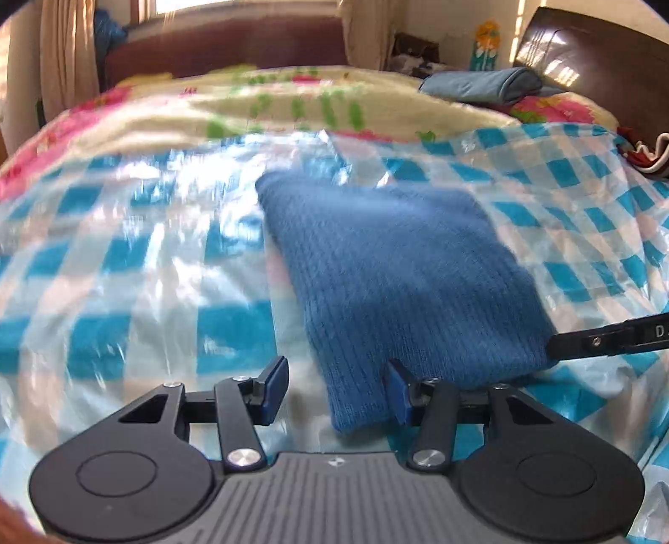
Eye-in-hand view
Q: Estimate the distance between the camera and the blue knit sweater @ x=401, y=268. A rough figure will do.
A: approx. 20cm
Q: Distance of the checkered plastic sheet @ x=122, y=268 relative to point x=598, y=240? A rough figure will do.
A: approx. 62cm
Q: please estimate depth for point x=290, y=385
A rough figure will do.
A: approx. 19cm
